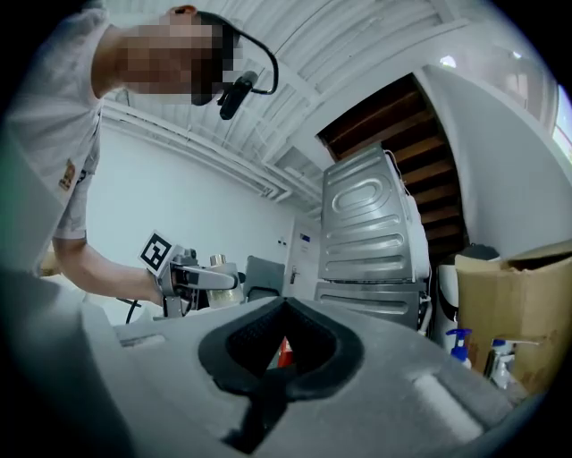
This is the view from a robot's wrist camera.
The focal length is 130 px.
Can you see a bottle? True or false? true
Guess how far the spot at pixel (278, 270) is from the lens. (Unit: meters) approx. 2.05 m
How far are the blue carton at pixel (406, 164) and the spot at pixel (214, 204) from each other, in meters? This photo doesn't show any blue carton.
